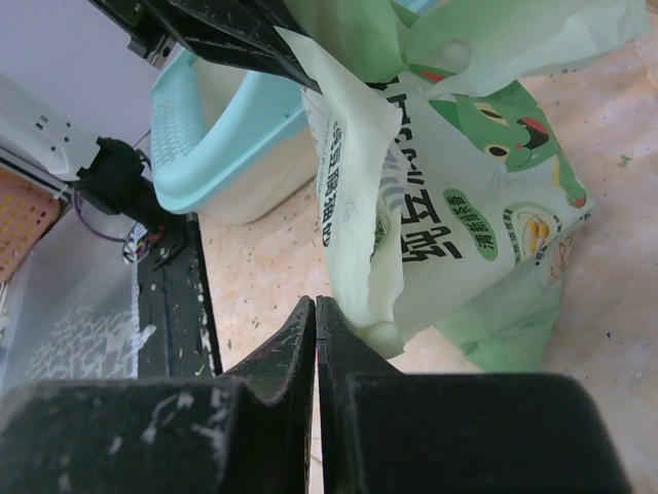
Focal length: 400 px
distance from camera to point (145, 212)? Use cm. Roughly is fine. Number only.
58
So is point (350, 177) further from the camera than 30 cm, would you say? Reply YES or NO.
NO
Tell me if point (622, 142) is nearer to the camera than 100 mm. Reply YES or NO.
NO
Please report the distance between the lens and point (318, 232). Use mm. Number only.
427
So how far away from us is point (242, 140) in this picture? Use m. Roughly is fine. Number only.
0.39
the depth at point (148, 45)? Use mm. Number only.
206
